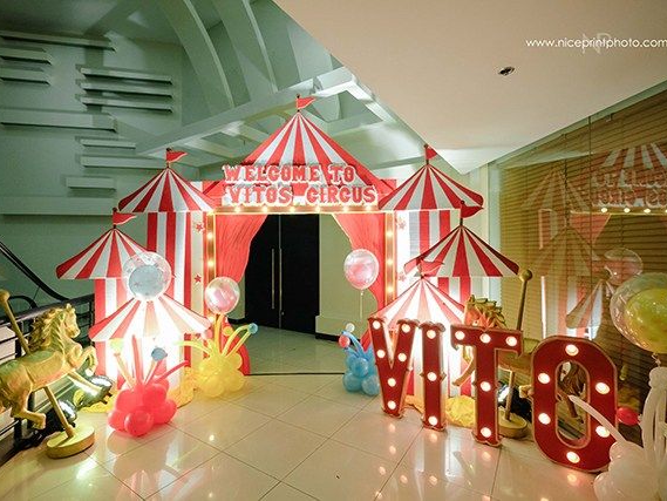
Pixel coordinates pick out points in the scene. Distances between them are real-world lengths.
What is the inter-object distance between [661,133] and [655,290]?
1.25 m

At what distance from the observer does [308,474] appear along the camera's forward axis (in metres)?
2.22

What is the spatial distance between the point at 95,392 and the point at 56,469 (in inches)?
21.7

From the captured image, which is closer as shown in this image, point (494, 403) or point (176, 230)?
point (494, 403)

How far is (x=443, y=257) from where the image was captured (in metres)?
2.96

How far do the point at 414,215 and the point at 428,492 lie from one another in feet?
8.20

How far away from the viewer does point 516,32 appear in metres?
1.43

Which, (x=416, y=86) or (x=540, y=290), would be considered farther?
(x=540, y=290)

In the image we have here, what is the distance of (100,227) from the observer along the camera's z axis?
5746mm

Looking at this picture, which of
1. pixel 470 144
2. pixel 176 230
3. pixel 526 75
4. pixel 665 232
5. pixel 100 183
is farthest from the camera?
pixel 100 183

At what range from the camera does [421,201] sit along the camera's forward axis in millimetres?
3186

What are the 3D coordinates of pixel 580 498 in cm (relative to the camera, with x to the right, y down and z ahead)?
(153, 153, 204)

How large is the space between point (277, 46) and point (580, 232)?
16.2 ft

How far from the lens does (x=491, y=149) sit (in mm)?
3177

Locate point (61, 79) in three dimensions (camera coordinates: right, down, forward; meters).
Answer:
(-4.86, -3.06, 5.56)

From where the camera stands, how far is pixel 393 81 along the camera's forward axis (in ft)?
6.11

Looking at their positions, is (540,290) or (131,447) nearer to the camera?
(131,447)

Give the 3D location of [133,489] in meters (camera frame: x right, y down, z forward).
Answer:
(-1.31, 1.56, 2.05)

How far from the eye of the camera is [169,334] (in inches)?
132

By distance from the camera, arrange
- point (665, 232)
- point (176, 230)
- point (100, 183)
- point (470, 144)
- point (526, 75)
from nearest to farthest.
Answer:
1. point (526, 75)
2. point (665, 232)
3. point (470, 144)
4. point (176, 230)
5. point (100, 183)

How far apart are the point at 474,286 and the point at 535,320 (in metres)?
0.73

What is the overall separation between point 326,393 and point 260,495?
1.60m

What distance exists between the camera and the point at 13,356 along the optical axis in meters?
2.62
